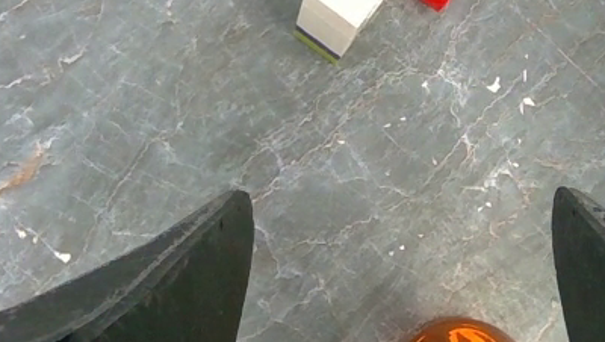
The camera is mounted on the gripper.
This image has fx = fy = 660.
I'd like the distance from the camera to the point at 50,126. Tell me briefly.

From the viewpoint of this photo, the point at 50,126 is 38.0 cm away.

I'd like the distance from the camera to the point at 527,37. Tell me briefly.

From the viewpoint of this photo, the point at 527,37 is 40.9 cm away.

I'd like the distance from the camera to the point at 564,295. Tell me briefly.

From the viewpoint of this photo, the point at 564,295 is 13.2 cm away.

